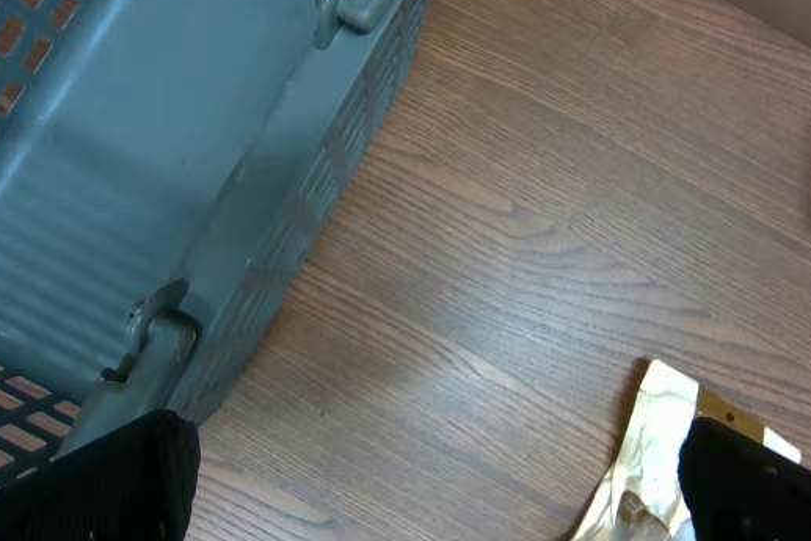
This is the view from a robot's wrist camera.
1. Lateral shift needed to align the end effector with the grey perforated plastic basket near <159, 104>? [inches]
Left 8.4 in
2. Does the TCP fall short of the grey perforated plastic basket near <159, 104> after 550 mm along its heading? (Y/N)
N
